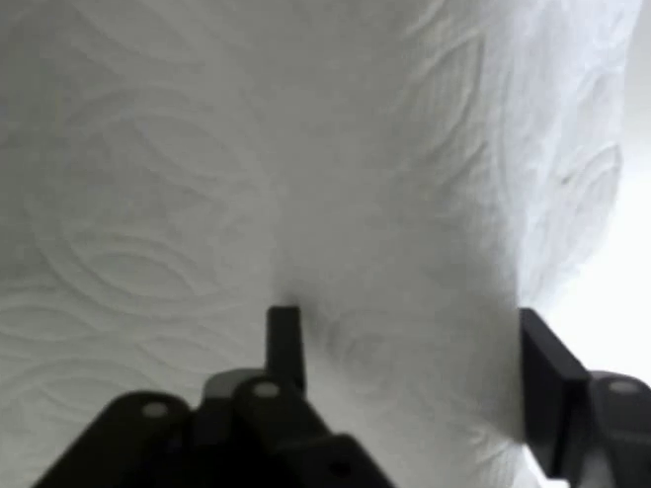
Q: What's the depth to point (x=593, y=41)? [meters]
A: Around 0.180 meters
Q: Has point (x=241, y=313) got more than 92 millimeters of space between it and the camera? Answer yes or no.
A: Yes
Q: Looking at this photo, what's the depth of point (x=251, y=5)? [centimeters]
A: Around 14.8 centimeters
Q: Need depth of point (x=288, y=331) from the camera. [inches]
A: Around 5.9 inches
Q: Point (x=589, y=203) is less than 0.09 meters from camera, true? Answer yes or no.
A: No
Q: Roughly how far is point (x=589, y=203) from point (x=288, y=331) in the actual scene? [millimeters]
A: Around 101 millimeters
